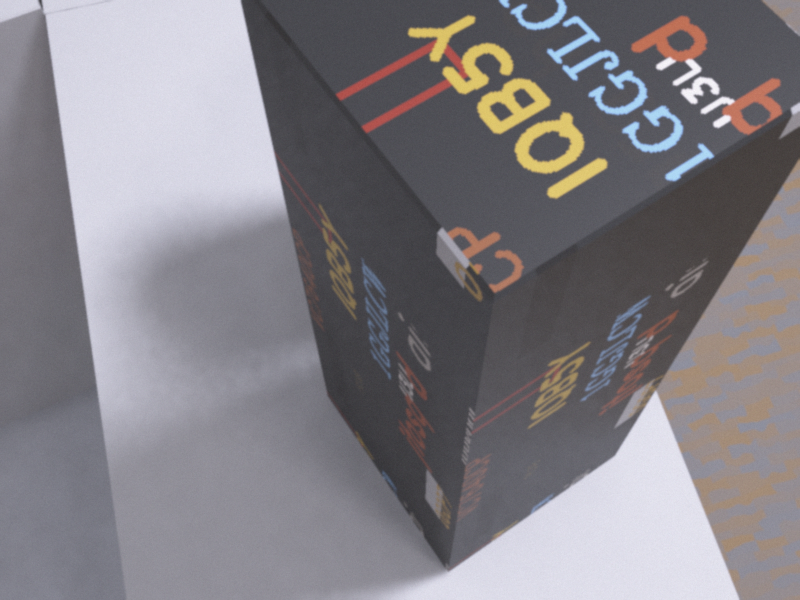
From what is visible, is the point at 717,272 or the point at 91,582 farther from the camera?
the point at 91,582

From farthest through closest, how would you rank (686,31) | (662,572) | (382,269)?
(662,572) > (382,269) > (686,31)

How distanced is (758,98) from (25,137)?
405 millimetres

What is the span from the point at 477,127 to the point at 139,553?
0.221 metres

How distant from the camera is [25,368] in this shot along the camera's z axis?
656 mm

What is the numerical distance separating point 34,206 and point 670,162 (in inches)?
17.45

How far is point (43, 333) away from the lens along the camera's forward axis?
24.80 inches

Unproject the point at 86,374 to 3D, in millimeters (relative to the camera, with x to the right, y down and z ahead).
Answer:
(-220, 52, 699)

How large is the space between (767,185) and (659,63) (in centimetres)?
3.5

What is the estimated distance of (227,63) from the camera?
403 mm

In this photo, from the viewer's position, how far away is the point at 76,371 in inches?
27.14

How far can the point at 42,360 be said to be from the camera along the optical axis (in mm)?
657

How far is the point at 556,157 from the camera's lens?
14.6 cm

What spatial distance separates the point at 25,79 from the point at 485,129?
14.03 inches

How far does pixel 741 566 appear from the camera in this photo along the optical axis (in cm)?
125.7

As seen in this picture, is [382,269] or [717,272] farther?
[717,272]

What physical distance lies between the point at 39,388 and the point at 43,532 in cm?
9.8

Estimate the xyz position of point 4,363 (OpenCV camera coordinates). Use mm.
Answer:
(-253, 41, 639)

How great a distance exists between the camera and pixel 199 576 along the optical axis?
315mm

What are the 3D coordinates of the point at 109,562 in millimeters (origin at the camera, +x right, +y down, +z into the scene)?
(-195, 176, 668)

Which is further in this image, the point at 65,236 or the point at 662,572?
the point at 65,236

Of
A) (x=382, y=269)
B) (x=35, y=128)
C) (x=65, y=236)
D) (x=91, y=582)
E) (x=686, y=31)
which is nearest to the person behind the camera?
(x=686, y=31)

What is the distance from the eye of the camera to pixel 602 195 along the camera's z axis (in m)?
0.143
